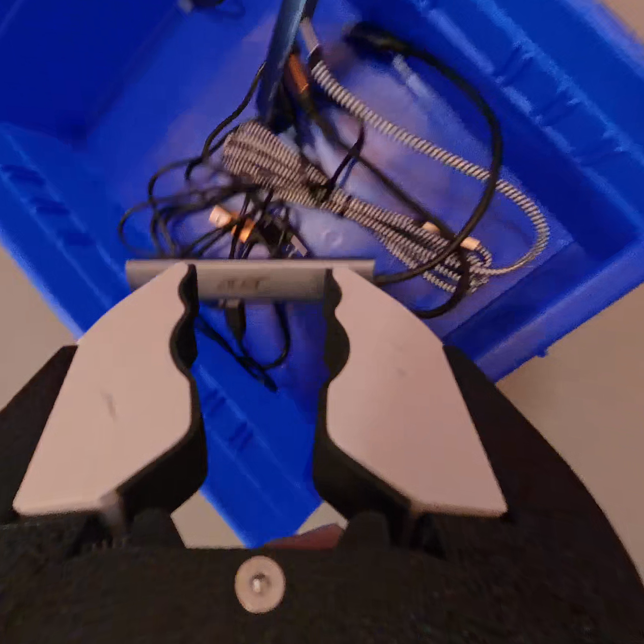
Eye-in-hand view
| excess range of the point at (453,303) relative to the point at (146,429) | 147 mm |
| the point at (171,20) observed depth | 237 mm |
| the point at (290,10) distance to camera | 179 mm |
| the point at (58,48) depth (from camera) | 203 mm |
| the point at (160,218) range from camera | 240 mm |
